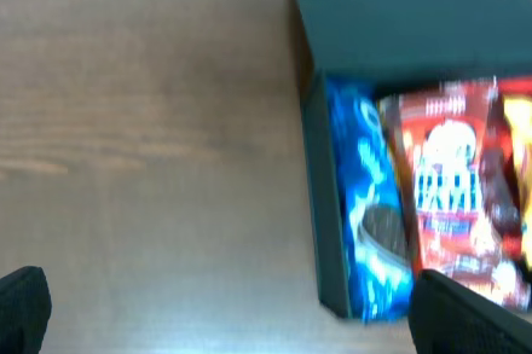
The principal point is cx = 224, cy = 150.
Find the blue Oreo pack in the camera frame (x right, y down, z forward) and report its coordinates in centimeters.
(9.8, 5.1, 25.8)
